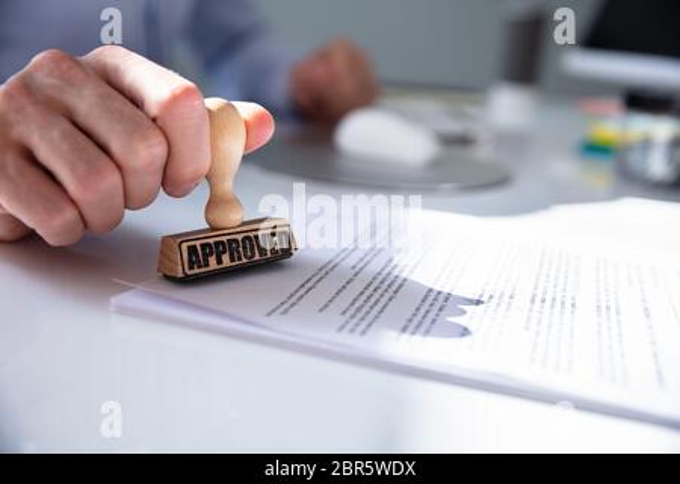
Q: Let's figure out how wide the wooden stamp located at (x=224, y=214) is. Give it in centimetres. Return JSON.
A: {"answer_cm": 6.3}
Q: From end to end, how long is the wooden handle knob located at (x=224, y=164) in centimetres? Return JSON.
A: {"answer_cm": 6.6}
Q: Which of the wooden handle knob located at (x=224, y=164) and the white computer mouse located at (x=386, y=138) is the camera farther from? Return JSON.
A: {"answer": "white computer mouse"}
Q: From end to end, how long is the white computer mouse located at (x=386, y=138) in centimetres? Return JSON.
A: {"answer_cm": 8.7}
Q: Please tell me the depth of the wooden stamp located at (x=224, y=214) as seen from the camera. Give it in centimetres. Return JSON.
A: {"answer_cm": 57.2}
